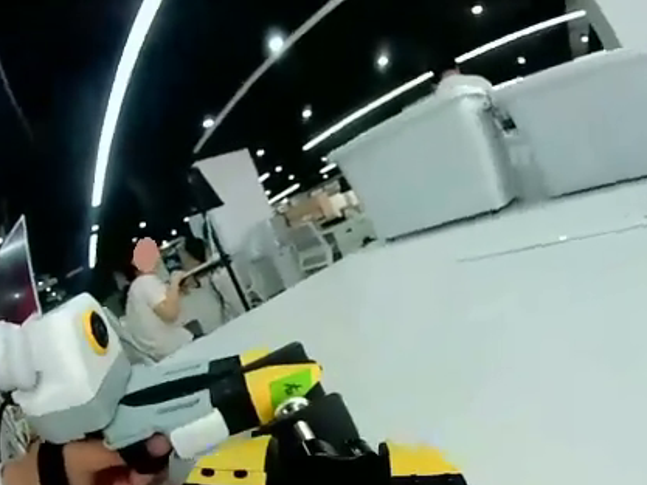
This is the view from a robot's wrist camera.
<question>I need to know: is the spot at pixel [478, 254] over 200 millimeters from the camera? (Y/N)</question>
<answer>Y</answer>
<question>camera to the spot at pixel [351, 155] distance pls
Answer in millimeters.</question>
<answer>820</answer>
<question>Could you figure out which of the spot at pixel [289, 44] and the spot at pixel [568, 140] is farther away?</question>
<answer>spot at pixel [289, 44]</answer>
